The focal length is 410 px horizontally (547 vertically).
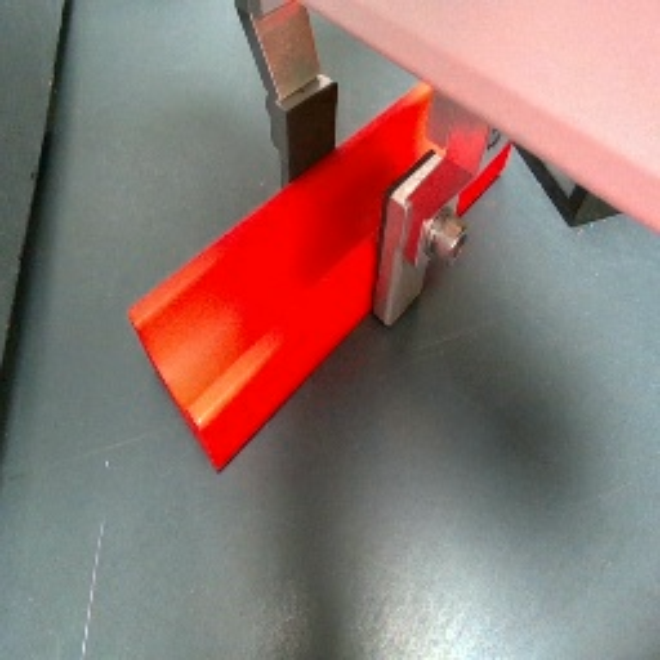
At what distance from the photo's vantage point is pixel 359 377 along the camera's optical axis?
132mm

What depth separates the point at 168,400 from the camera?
0.415ft

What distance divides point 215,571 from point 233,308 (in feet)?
0.172

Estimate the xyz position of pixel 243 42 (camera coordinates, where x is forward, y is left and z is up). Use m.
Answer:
(0.223, 0.044, 0.121)

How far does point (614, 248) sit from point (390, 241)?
0.353 ft

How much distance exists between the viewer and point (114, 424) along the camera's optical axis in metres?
0.123

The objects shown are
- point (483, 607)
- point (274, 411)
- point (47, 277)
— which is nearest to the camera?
point (483, 607)

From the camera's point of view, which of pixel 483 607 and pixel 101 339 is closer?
pixel 483 607

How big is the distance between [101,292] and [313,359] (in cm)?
8.0

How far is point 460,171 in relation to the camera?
10.8 cm

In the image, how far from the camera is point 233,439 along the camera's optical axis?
0.114m

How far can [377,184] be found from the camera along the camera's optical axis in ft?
0.454

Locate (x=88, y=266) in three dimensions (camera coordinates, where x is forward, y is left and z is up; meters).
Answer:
(0.150, 0.087, 0.019)

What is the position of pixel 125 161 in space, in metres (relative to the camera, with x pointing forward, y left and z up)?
(0.177, 0.087, 0.057)

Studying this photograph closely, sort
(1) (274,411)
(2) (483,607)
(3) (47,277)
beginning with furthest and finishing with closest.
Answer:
(3) (47,277), (1) (274,411), (2) (483,607)

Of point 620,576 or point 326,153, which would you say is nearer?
point 620,576

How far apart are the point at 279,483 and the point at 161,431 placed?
0.038 metres

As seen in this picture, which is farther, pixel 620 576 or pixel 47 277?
pixel 47 277

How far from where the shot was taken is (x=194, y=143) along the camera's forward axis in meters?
0.183

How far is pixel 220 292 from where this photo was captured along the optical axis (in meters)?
0.110

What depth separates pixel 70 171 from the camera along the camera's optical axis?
0.173 m
